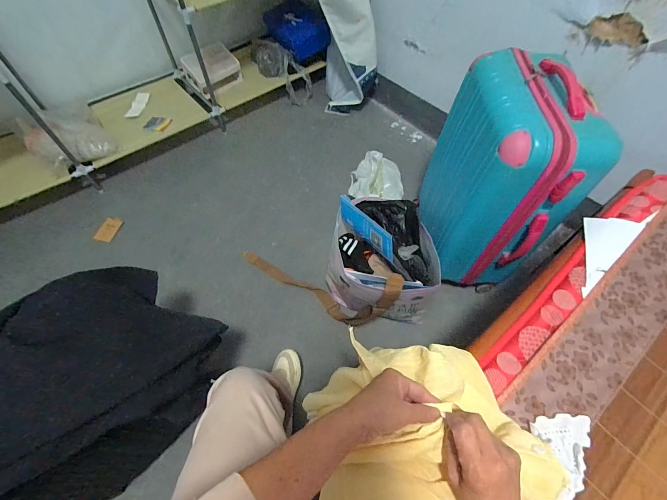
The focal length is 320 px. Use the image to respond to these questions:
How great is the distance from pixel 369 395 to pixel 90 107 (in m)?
1.726

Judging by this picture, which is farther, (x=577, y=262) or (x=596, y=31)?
(x=596, y=31)

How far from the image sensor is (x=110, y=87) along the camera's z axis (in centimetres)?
149.5

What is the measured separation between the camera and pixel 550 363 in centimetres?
53.9

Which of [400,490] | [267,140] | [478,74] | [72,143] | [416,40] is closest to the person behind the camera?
[400,490]

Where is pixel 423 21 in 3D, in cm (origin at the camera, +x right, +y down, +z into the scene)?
(35.2, -88.9, 126.1)

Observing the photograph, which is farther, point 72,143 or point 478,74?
point 72,143

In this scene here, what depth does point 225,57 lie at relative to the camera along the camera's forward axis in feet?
5.130

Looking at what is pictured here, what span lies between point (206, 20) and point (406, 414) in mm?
1748

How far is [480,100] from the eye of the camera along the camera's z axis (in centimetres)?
76.1

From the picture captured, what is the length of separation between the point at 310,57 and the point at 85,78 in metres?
0.999

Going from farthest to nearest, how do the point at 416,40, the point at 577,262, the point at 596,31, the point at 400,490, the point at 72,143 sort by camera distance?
the point at 416,40 → the point at 72,143 → the point at 596,31 → the point at 577,262 → the point at 400,490

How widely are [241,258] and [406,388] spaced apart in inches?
36.93

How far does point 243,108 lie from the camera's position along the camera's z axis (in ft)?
5.184

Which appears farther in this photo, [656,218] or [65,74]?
[65,74]

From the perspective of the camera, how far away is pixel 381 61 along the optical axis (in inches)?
57.79

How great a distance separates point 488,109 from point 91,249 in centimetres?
141.0

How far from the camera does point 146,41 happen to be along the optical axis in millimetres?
1481

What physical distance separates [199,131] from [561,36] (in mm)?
1436

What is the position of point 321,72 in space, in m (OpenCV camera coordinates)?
(-0.061, -0.893, 1.624)

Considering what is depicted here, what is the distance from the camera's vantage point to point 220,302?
111.0 centimetres

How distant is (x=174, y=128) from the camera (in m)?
1.411

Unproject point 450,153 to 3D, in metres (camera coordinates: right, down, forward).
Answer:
(0.330, -0.272, 0.915)
